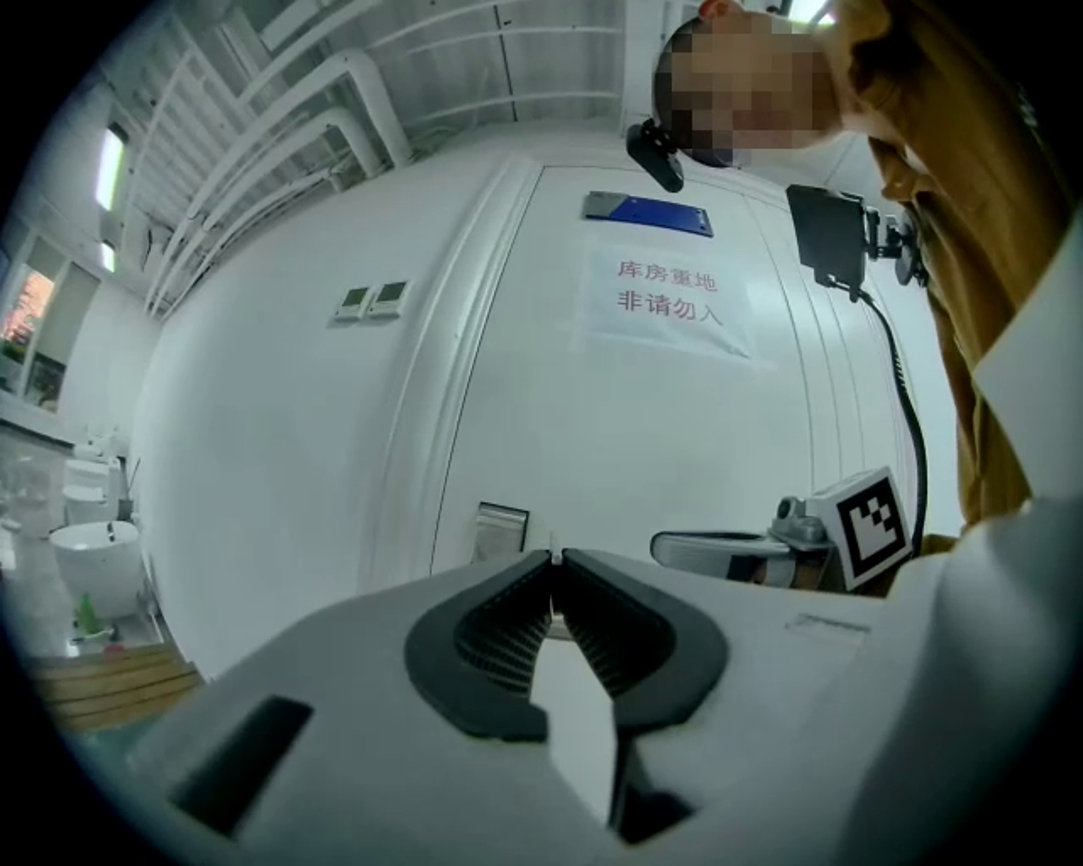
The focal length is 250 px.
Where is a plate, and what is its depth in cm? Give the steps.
Position in the image: (500, 530)
Opposite edges: (476, 532), (525, 536)
Apparent size = sqrt((525 - 476)^2 + (536 - 532)^2) = 49 px
Actual size: about 6.7 cm
Distance from the camera = focal length * actual size / apparent size = 250 * 6.7 / 49 = 34.2 cm
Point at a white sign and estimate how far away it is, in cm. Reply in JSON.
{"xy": [669, 300], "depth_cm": 38.9}
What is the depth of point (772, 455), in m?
0.316
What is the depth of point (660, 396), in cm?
35.5
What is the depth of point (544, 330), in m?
0.397
